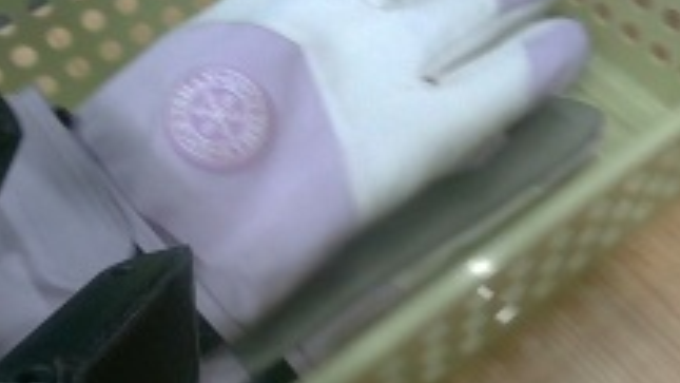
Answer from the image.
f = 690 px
- Give me the depth of pixel 267,1.
- 8.8 inches
- Give me the depth of pixel 343,14.
- 8.5 inches
- Give me the depth of pixel 276,337.
- 8.1 inches
- Give me the depth of pixel 460,245.
- 8.9 inches
- Give me the depth of pixel 491,295.
- 7.2 inches
- Give me the depth of pixel 561,64.
- 8.4 inches
- What's the depth of pixel 343,356 in this frame?
- 5.6 inches
